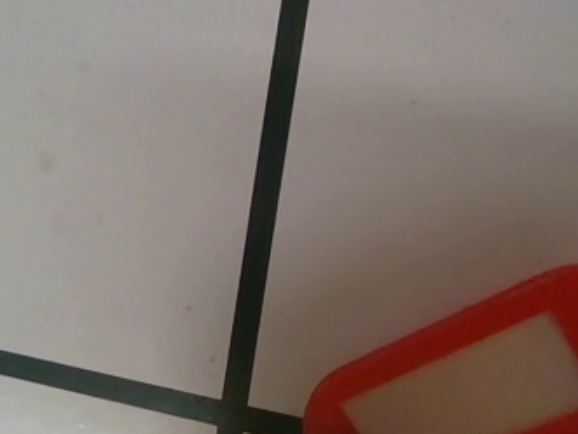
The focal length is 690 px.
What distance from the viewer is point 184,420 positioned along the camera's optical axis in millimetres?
101

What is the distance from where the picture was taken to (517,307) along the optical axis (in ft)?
0.294

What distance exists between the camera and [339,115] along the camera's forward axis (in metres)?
0.097

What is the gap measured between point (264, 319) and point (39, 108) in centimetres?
4.8

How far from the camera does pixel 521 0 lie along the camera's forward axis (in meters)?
0.092

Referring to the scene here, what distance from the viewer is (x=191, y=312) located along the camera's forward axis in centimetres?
10.1

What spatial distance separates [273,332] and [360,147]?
29 millimetres

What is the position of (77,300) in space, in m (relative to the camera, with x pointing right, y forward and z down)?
(-0.032, 0.105, 0.013)

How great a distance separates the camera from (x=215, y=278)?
0.328 ft

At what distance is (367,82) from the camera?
0.096 meters

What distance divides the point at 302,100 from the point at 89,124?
3.3 centimetres

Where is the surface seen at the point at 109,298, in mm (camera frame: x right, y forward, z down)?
(-27, 104, 12)

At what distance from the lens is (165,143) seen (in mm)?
102

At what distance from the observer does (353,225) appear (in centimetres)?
9.6

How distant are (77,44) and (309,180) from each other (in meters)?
0.041

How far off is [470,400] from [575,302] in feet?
0.061

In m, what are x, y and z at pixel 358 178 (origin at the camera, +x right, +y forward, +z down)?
(0.010, 0.096, -0.005)

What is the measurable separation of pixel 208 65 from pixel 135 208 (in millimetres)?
24
